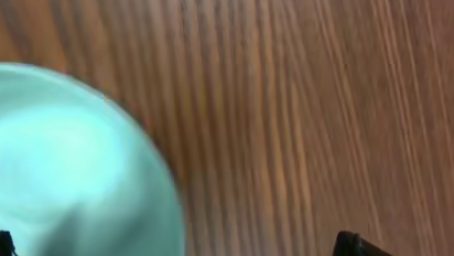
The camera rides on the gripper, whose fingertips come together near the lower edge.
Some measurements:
Query: Quick one: fingertip distance to the light blue bowl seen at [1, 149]?
Result: About 11 centimetres
